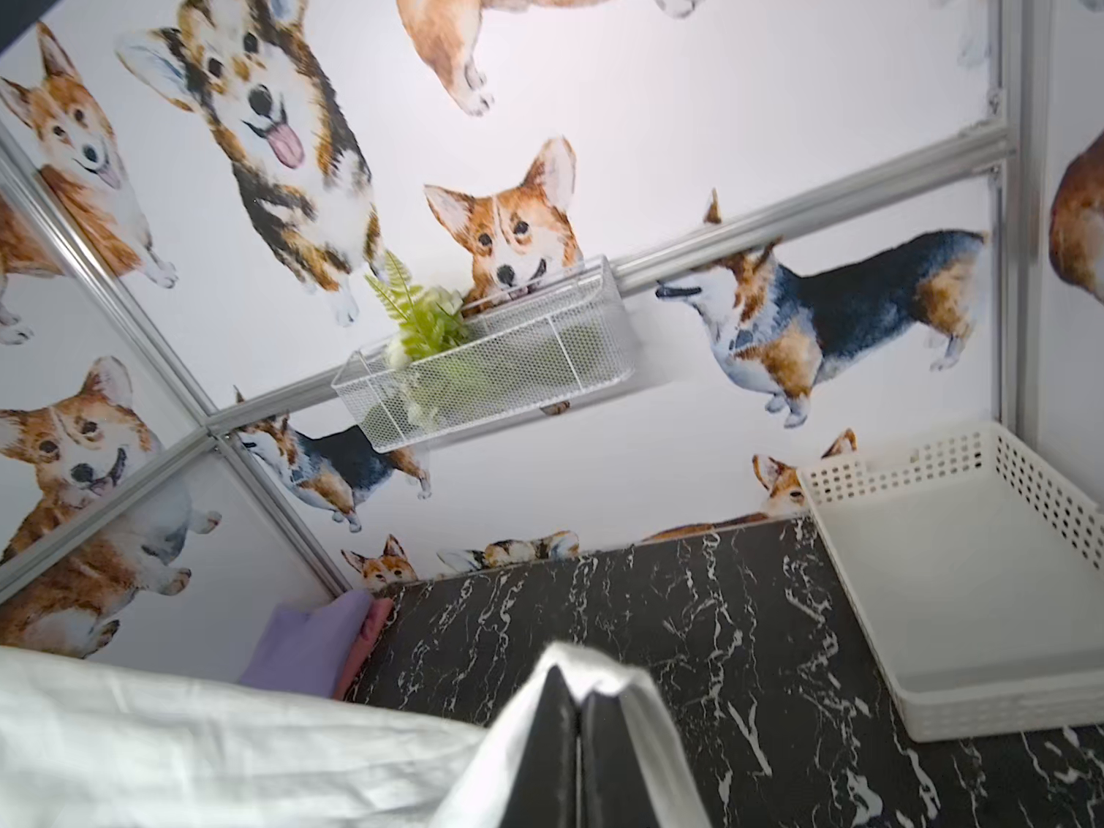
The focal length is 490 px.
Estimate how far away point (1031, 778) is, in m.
0.418
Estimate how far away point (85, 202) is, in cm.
71.5
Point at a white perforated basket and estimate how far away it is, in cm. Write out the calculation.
Pixel: (1029, 623)
Edge pixels: (997, 425), (1069, 724)
Span in the image = √((1069 - 997)² + (724 - 425)²) = 308 px
Actual span ≈ 32.8 cm
Depth = focal length × actual span / span in the image = 490 × 32.8 / 308 = 52.2 cm
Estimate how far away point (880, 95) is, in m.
0.511
